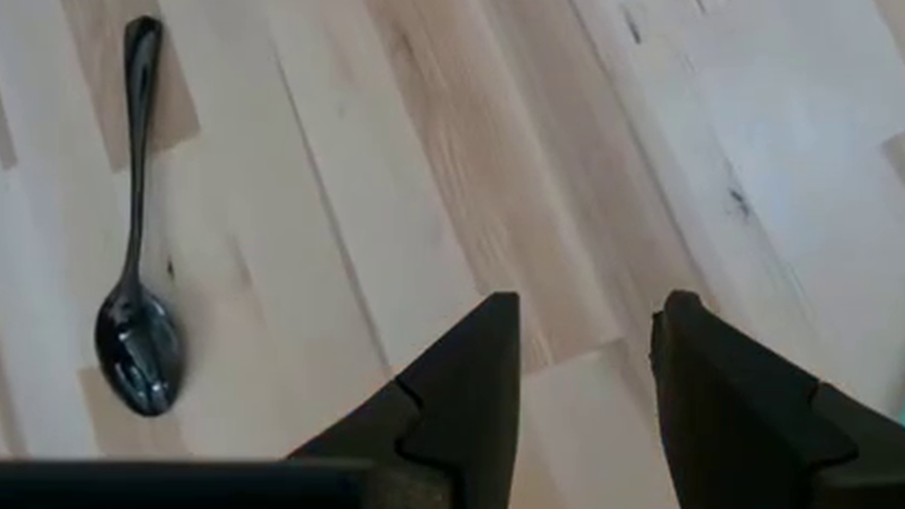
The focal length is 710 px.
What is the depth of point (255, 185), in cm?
29.2
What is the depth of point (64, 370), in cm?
30.0
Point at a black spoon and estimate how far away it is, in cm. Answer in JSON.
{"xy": [135, 329], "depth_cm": 28.6}
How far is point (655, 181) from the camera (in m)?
0.26
